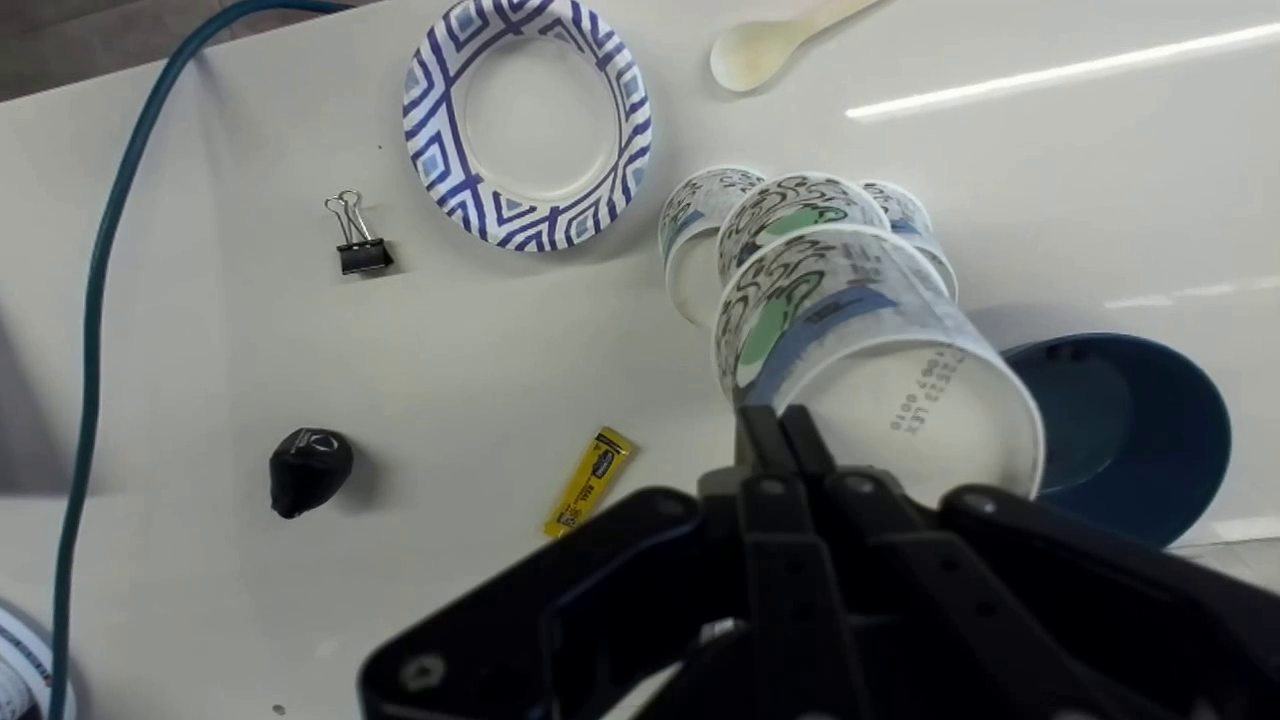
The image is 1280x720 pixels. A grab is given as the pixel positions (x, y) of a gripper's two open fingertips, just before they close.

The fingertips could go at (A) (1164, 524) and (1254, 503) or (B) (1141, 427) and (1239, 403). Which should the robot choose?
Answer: B

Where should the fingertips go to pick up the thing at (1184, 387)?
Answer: [[1111, 386], [1242, 374]]

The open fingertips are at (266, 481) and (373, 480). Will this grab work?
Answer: Yes

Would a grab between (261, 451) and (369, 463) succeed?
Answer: Yes

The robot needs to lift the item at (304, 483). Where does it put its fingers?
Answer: [[275, 432], [351, 495]]

